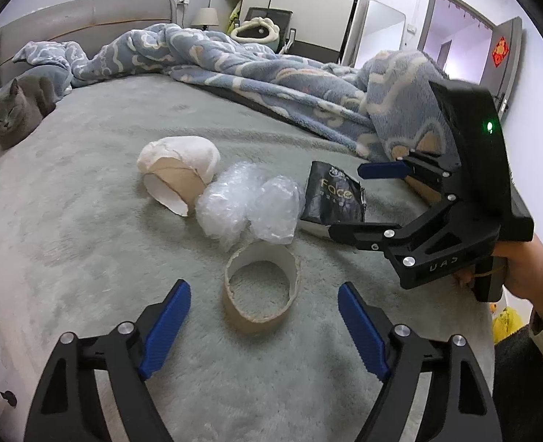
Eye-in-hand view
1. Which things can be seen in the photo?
The photo shows a tan ring, a crumpled translucent white item, a white roll with a tan core, a dark object, patterned fabric, a grey surface and black gripper parts.
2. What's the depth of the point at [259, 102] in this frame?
Looks like 368 millimetres.
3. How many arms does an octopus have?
An octopus has eight arms.
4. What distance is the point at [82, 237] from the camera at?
I'd say 128 millimetres.
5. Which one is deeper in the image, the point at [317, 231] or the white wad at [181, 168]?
Looks like the point at [317, 231].
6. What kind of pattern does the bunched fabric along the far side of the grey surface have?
It has a mottled pattern of pale patches on a blue-grey ground.
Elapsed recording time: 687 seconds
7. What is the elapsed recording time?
687 seconds
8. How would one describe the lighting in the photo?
The scene is evenly lit with soft, bright light.
